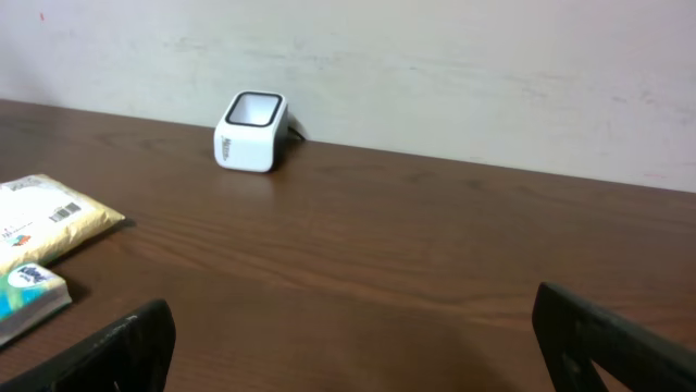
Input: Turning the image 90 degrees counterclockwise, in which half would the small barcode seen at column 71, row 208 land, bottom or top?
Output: bottom
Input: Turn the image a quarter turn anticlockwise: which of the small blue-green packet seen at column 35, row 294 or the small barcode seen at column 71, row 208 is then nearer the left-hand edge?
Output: the small barcode
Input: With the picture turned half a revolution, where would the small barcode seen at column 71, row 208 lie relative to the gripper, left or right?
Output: right
